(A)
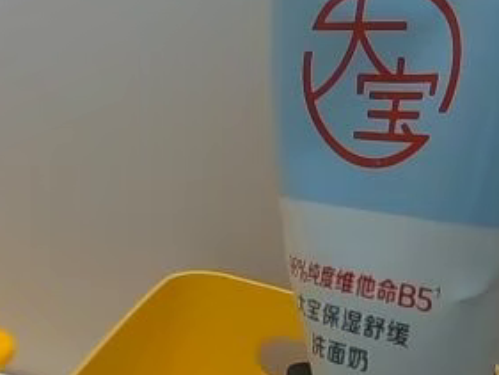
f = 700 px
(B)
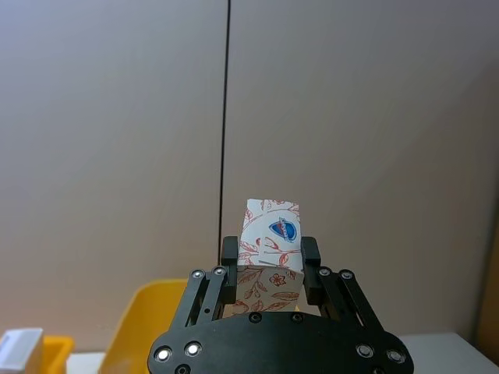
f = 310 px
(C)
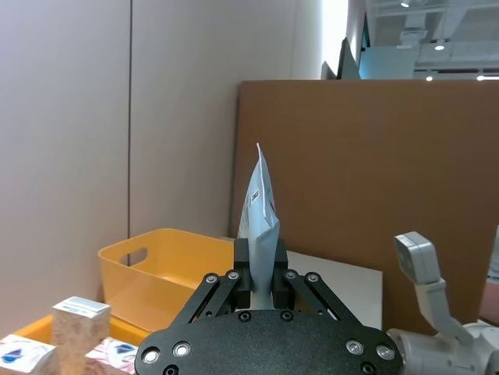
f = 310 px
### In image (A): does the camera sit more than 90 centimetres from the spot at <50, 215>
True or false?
false

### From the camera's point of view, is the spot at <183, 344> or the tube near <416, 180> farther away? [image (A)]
spot at <183, 344>

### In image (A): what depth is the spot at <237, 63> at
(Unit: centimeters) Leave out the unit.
40.4

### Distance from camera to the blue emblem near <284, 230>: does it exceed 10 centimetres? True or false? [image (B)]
true

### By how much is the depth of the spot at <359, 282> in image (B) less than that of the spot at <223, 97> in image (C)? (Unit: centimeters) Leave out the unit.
40.9

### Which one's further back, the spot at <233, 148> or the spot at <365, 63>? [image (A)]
spot at <233, 148>

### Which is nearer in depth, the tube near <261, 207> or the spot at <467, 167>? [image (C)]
tube near <261, 207>

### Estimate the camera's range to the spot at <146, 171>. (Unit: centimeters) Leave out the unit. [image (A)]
43.1

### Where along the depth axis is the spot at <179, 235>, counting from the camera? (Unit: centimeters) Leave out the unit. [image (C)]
69.3

